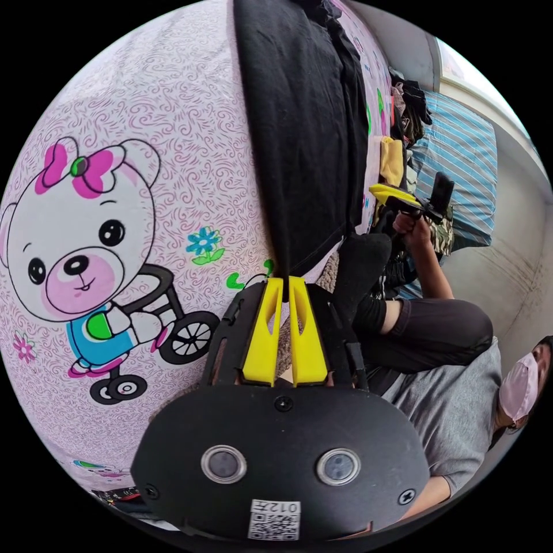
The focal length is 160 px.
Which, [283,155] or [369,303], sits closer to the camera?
[283,155]

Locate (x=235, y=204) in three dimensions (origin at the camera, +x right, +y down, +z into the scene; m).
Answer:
(-0.032, -0.056, 0.107)

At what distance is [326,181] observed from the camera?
17.9 centimetres

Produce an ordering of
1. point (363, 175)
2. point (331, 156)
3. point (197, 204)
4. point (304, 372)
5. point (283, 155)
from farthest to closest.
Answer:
point (363, 175), point (331, 156), point (283, 155), point (197, 204), point (304, 372)

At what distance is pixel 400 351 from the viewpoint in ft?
0.922

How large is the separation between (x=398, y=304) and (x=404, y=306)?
0.016m

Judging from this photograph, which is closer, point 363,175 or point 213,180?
point 213,180

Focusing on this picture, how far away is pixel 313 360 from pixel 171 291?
0.096 metres

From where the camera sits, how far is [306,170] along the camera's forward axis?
142 millimetres

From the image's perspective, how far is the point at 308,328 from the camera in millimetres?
83

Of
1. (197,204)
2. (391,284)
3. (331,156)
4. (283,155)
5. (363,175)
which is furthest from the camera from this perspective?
(391,284)

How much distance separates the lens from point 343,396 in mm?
47

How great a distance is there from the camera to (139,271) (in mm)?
73

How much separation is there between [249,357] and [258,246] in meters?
0.101

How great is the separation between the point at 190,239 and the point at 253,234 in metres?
0.056

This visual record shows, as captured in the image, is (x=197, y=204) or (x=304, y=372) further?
(x=197, y=204)

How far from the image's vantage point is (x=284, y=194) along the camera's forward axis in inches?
5.39

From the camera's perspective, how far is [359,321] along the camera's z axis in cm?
31.3

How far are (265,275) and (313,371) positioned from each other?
119 millimetres

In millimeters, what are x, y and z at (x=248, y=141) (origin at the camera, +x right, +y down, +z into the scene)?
(-22, -100, 90)

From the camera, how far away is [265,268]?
0.541ft

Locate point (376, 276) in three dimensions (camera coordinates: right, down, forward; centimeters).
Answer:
(16.6, -0.9, 24.8)

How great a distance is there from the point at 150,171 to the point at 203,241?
0.056 m
